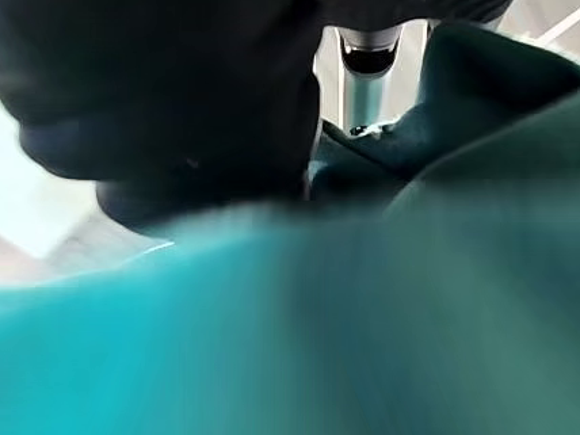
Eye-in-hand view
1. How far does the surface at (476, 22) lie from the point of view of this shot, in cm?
8.5 centimetres
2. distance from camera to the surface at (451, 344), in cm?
5.7 centimetres
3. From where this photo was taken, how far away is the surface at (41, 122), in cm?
6.5 centimetres
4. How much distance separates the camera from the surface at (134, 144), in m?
0.069 metres
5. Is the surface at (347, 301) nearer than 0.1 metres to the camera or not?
yes
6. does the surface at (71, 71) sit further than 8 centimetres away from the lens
no
